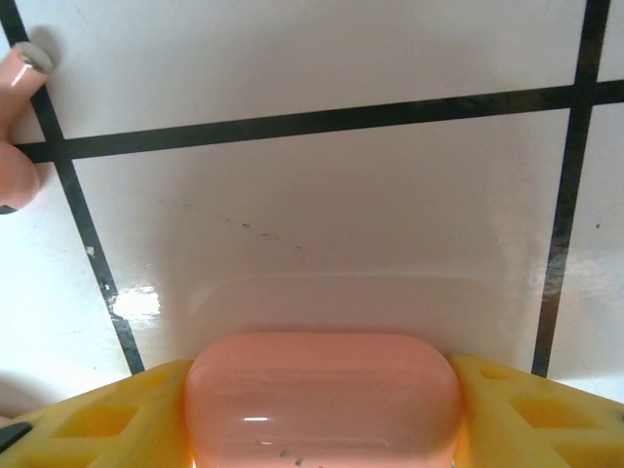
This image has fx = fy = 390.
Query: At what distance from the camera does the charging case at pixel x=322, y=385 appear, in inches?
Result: Roughly 2.9 in.
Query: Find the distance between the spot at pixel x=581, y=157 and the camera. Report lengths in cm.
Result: 7.2 cm, roughly.
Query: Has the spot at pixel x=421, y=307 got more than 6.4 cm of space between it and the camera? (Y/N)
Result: Y.
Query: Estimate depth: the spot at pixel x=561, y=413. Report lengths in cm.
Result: The depth is 6.9 cm.
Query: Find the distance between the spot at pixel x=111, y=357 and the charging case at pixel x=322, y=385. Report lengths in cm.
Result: About 5.7 cm apart.
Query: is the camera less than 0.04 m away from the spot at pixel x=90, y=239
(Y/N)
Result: N.
